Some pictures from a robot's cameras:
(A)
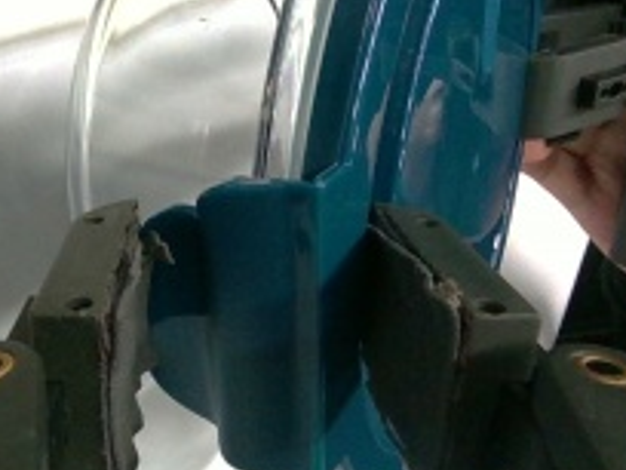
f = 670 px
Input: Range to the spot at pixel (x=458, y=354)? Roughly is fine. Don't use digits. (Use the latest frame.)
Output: Eight centimetres
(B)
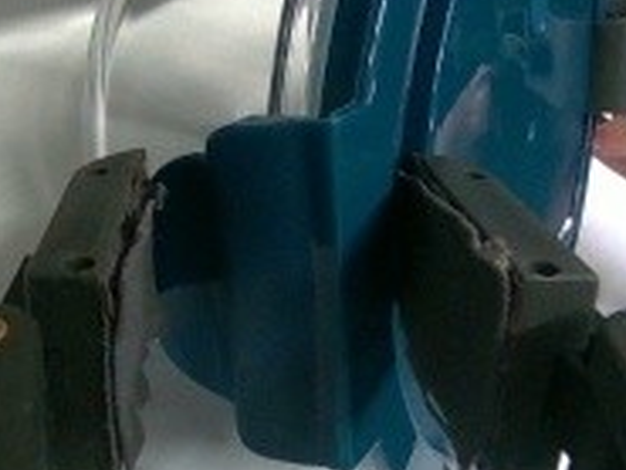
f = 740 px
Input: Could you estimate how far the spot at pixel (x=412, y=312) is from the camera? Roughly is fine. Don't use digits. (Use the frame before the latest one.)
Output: Nine centimetres
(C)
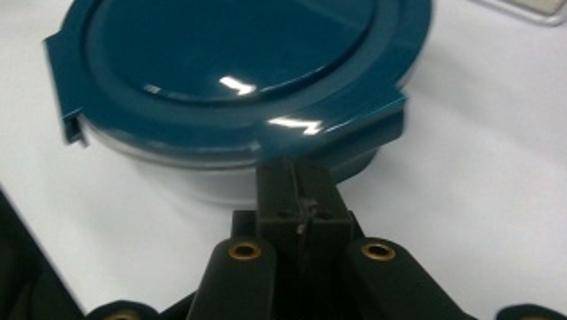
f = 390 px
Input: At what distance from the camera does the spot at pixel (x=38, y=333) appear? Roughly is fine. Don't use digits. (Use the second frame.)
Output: Seven centimetres
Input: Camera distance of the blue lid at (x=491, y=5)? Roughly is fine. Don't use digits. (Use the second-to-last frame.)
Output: Fifteen centimetres
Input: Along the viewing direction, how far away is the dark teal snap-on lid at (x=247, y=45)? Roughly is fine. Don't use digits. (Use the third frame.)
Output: Thirteen centimetres
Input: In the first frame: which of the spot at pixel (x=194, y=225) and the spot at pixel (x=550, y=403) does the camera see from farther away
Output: The spot at pixel (x=194, y=225)
